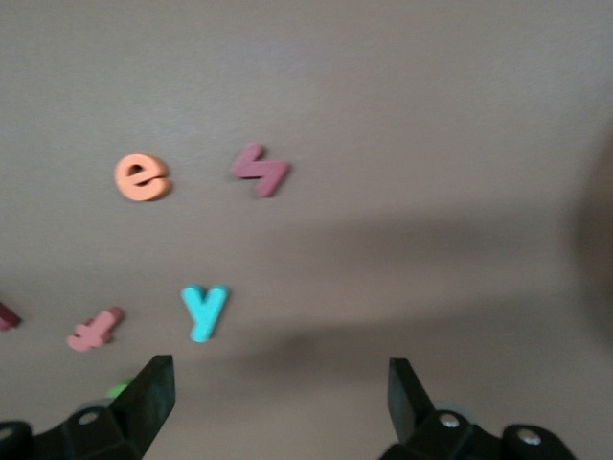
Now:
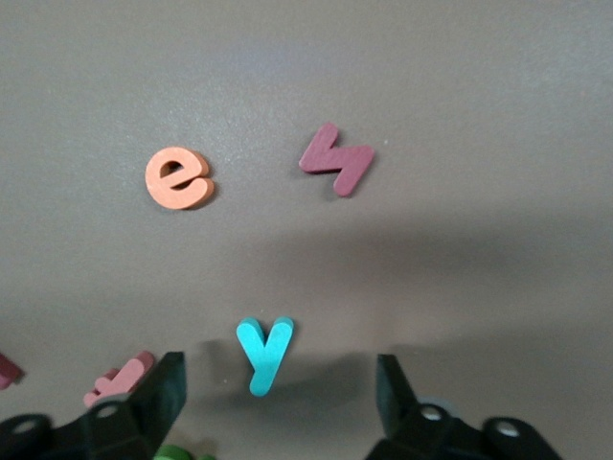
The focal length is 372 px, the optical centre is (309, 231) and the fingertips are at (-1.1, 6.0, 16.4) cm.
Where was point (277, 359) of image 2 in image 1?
[214, 315]
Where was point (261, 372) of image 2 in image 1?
[199, 324]
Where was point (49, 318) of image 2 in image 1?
[41, 279]
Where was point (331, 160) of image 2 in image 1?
[255, 170]
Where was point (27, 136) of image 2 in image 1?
[23, 137]
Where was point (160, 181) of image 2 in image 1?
[127, 179]
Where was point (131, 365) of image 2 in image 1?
[104, 316]
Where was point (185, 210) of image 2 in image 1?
[146, 201]
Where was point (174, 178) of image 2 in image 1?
[138, 177]
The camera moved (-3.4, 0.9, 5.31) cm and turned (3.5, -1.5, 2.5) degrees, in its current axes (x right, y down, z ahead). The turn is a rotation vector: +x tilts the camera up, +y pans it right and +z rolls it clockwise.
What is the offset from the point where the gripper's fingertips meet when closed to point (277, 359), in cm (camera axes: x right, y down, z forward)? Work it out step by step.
Same point in image 1: (214, 315)
Lens distortion: small
With the camera's turn undone = (214, 315) rotated by (-3.5, 1.5, -2.5) degrees = (227, 343)
Shift in x = 227 - 277 = -50 px
Pixels from centre = 227 - 309 = -82 px
Depth = (focal length · move right - pixels from centre · move ahead) / shift = (372 · (-3.4) - (-82) · 5.31) / (-50) = (-1264.8 - (-435.42)) / (-50) = -829.38 / (-50) = 16.6 cm
Right of the camera = (x - centre x) · depth / focal length = (277 - 309) · 16.6 / 372 = -1.4 cm
Down from the camera = (y - centre y) · depth / focal length = (359 - 231) · 16.6 / 372 = 5.7 cm
From the fingertips = (right, down, depth) - fingertips = (-1.4, 5.7, 16.6) - (-1.1, 6.0, 16.4) = (-0.3, -0.3, 0.2) cm
Would the fingertips close on that exact spot? yes
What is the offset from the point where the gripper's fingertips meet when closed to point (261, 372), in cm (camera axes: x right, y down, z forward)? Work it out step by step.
Same point in image 1: (199, 324)
Lens distortion: small
With the camera's turn undone = (199, 324) rotated by (-3.5, 1.5, -2.5) degrees = (212, 352)
Shift in x = 212 - 261 = -49 px
Pixels from centre = 212 - 309 = -97 px
Depth = (focal length · move right - pixels from centre · move ahead) / shift = (372 · (-3.4) - (-97) · 5.31) / (-49) = (-1264.8 - (-515.07)) / (-49) = -749.73 / (-49) = 15.3 cm
Right of the camera = (x - centre x) · depth / focal length = (261 - 309) · 15.3 / 372 = -2.0 cm
Down from the camera = (y - centre y) · depth / focal length = (372 - 231) · 15.3 / 372 = 5.8 cm
From the fingertips = (right, down, depth) - fingertips = (-2.0, 5.8, 15.3) - (-1.1, 6.0, 16.4) = (-0.9, -0.2, -1.1) cm
Would the fingertips close on that exact spot? yes
